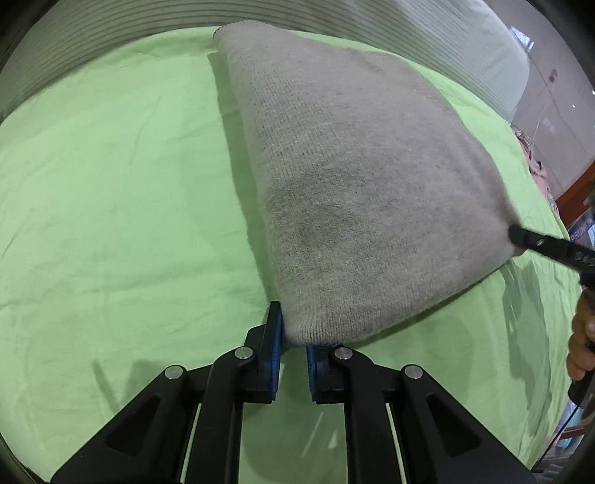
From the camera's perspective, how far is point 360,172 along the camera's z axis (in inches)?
4.69

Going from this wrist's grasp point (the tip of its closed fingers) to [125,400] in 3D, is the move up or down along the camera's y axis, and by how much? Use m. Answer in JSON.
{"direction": "down", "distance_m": 0.052}

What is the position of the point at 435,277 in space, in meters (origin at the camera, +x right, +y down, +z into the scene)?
(0.083, 0.017, 0.115)

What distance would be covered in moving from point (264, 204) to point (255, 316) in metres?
0.058

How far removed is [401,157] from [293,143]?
0.239ft

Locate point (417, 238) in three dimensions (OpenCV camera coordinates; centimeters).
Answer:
(7.2, -0.6, 11.9)

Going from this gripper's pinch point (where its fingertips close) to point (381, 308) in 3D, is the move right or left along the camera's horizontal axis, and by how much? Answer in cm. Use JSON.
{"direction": "right", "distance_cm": 4.4}

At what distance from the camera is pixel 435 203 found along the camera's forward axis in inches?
5.10

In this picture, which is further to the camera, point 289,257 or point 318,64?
point 318,64

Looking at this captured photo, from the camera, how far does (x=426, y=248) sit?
119mm

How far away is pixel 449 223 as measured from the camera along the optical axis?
0.128m

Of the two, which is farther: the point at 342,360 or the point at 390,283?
the point at 390,283

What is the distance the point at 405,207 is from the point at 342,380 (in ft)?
0.331

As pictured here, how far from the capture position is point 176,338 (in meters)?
0.104

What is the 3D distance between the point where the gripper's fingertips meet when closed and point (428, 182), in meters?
0.122

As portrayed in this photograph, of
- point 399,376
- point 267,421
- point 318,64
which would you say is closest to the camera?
point 399,376

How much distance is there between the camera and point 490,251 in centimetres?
13.2

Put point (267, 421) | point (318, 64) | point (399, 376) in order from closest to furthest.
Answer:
point (399, 376) → point (267, 421) → point (318, 64)

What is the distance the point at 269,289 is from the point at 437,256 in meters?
0.101

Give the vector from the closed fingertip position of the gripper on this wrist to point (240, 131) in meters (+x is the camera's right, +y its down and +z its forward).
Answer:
(-0.040, -0.124, 0.026)

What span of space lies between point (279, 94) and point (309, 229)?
3.64 inches

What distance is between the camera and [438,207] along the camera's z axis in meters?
0.129

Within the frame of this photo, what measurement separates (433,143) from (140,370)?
254mm

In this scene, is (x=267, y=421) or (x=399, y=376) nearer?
(x=399, y=376)

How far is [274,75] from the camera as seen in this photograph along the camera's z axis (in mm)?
129

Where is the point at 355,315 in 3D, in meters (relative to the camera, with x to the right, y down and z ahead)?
(0.029, 0.031, 0.101)

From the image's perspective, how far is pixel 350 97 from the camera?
136mm
